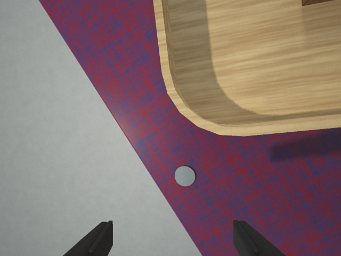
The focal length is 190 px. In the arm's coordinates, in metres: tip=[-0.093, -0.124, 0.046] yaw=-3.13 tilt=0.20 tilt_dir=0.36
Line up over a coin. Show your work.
Coin: at (185, 176)
Where the gripper would land: (190, 172)
Error right in the picture ≈ -0.006 m
Error up in the picture ≈ -0.004 m
Picture right, in the arm's axes = (cos(yaw), sin(yaw)) = (cos(-3.13), sin(-3.13)) = (-1.000, -0.012)
Picture up, in the arm's axes = (-sin(yaw), cos(yaw)) = (0.012, -1.000)
Move = error right * picture right + error up * picture up = -0.006 * (-1.000, -0.012) + (-0.004) * (0.012, -1.000) = (0.006, 0.004) m
Target = tip + move = (-0.093, -0.124) + (0.006, 0.004) = (-0.087, -0.120) m
Length of the move = sqrt(0.006^2 + 0.004^2) = 0.007 m
Lined up before moving (within 0.02 m)? 0.007 < 0.02, so yes
